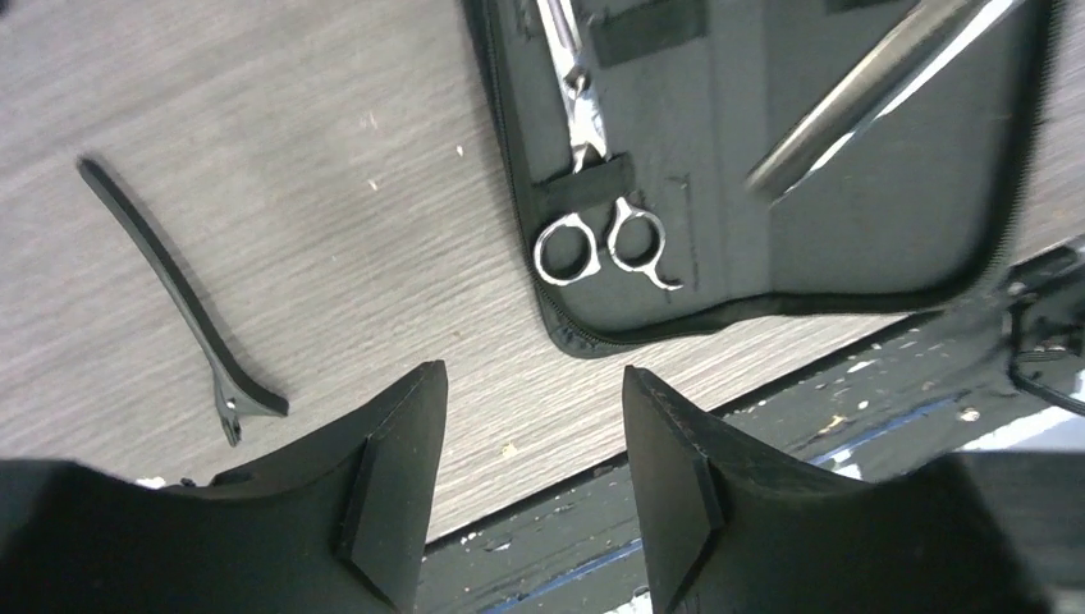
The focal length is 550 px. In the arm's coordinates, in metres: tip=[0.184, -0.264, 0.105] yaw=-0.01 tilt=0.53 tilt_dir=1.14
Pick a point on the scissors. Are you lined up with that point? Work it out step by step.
Scissors: at (589, 147)
Where the gripper would land: (482, 272)
Offset right in the image ≈ 0.040 m
Offset up in the image ≈ 0.051 m
Image right, in the arm's axes = (cos(yaw), sin(yaw)) = (cos(-0.01), sin(-0.01)) = (1.000, -0.010)
Image up, in the arm's axes = (-sin(yaw), cos(yaw)) = (0.010, 1.000)
Move = offset right · image right + offset up · image up = 0.040 · (1.000, -0.010) + 0.051 · (0.010, 1.000) = (0.041, 0.051) m
Goal = tip + move = (0.184, -0.264) + (0.041, 0.051) = (0.225, -0.213) m
Distance to move = √(0.041² + 0.051²) = 0.065 m
Lined up (within 0.02 m)? 0.065 ≥ 0.02, so no
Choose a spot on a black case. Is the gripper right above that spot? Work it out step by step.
Black case: at (883, 239)
Where the gripper would land: (482, 272)
Offset right in the image ≈ 0.161 m
Offset up in the image ≈ 0.015 m
Image right, in the arm's axes = (cos(yaw), sin(yaw)) = (cos(-0.01), sin(-0.01)) = (1.000, -0.010)
Image up, in the arm's axes = (-sin(yaw), cos(yaw)) = (0.010, 1.000)
Move = offset right · image right + offset up · image up = 0.161 · (1.000, -0.010) + 0.015 · (0.010, 1.000) = (0.161, 0.013) m
Goal = tip + move = (0.184, -0.264) + (0.161, 0.013) = (0.345, -0.251) m
Distance to move = √(0.161² + 0.013²) = 0.162 m
Lined up (within 0.02 m)? 0.162 ≥ 0.02, so no
